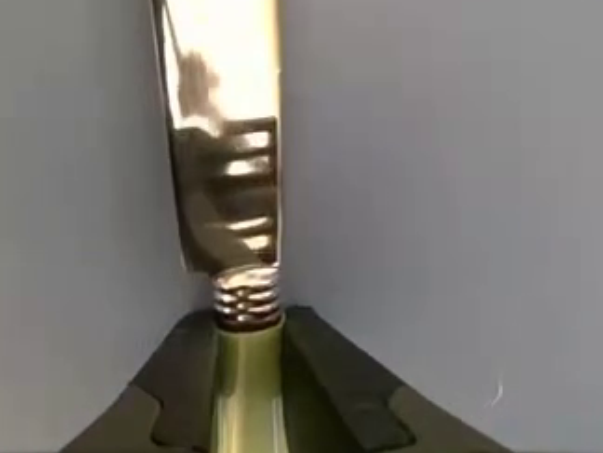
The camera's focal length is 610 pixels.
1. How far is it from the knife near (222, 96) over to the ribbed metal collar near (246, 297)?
Approx. 0.031 meters
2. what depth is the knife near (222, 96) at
Approx. 0.086 meters
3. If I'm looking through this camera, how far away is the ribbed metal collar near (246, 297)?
Approx. 0.095 meters
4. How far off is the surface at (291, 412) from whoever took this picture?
Approx. 0.092 meters
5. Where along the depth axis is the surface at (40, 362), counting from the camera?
Approx. 0.094 meters
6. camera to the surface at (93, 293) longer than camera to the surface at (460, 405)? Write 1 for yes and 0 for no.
0
